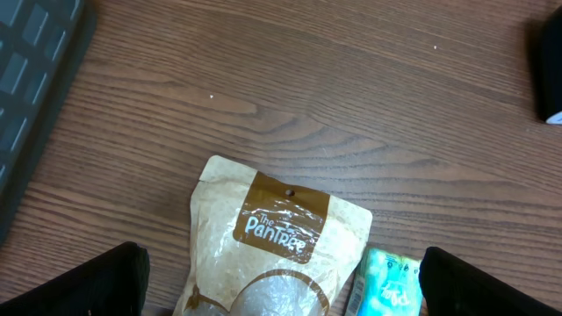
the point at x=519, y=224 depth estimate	28 cm
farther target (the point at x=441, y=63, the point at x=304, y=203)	the point at x=441, y=63
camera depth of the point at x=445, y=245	27 cm
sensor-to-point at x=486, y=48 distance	31 cm
